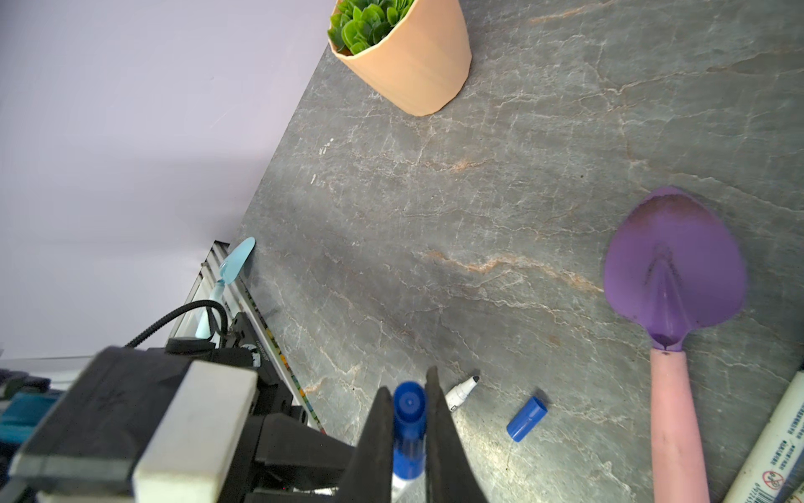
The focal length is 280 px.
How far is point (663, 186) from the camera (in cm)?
21.5
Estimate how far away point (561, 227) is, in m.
0.25
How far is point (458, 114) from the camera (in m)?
0.34
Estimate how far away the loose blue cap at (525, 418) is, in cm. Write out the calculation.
Physical size ~ 3.7 cm
Endpoints: (510, 436), (541, 402)
Size in pixels = sqrt((541 - 510)**2 + (436 - 402)**2) = 46 px
Depth = focal length * physical size / size in pixels = 280 * 3.7 / 46 = 22.5 cm
